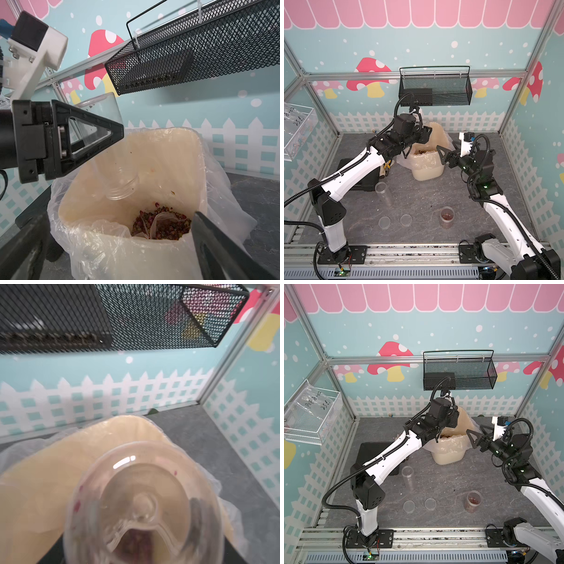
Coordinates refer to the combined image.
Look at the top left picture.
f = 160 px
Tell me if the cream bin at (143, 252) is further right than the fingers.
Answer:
yes
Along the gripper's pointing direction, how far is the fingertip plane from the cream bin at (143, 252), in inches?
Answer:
0.9in
